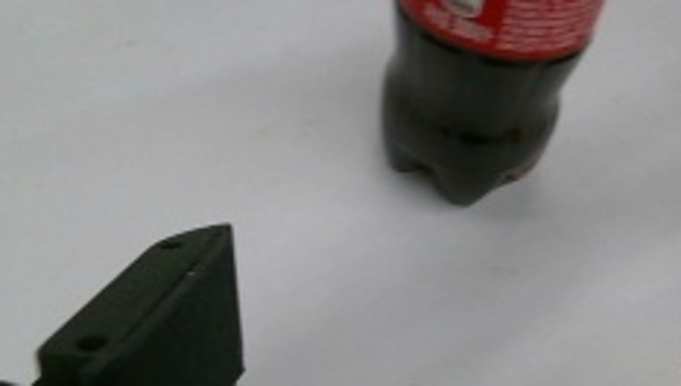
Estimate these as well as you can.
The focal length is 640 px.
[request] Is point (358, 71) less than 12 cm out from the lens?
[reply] Nope.
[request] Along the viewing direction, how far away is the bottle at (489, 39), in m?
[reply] I'd estimate 0.171 m.
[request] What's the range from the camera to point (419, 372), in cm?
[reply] I'd estimate 18.1 cm.
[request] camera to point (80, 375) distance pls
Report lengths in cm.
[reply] Looks like 7.0 cm.
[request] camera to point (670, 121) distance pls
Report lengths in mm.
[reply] 260 mm, roughly.
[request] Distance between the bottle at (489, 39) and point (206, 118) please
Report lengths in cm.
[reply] My estimate is 11.5 cm.
